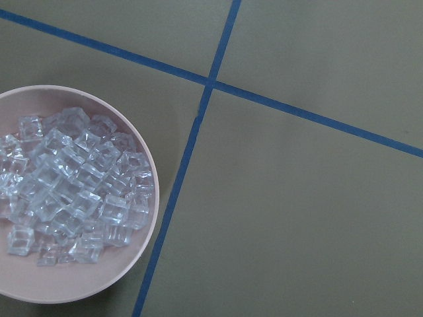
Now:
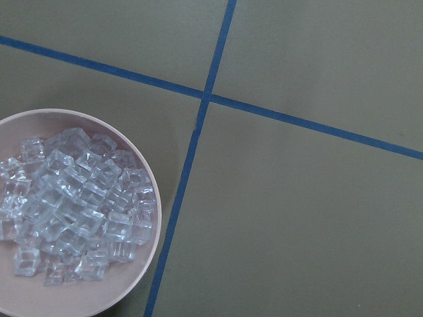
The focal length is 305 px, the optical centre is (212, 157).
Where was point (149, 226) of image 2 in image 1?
[146, 211]
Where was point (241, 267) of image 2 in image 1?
[237, 258]
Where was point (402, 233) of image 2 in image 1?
[400, 231]
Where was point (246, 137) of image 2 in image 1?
[249, 126]
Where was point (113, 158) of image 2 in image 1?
[112, 140]
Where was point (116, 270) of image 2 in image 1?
[111, 254]
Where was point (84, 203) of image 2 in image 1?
[81, 185]
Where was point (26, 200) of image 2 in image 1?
[22, 178]
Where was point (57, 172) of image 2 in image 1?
[54, 152]
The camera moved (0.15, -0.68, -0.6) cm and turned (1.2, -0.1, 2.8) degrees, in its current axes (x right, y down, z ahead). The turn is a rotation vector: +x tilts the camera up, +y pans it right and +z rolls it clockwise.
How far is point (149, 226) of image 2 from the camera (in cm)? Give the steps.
Match in image 1: (146, 211)
Lens distortion: small
With the camera's turn undone = (146, 211) rotated by (-1.2, 0.1, -2.8) degrees = (149, 221)
Parallax in y = 221 - 226 = -5 px, too small to triangulate
Depth: about 33.1 cm
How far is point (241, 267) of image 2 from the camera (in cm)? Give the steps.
Match in image 1: (237, 258)
Lens distortion: small
With the camera's turn undone = (237, 258) rotated by (-1.2, 0.1, -2.8) degrees = (243, 264)
Parallax in y = 264 - 267 = -3 px, too small to triangulate
Depth: about 39.4 cm
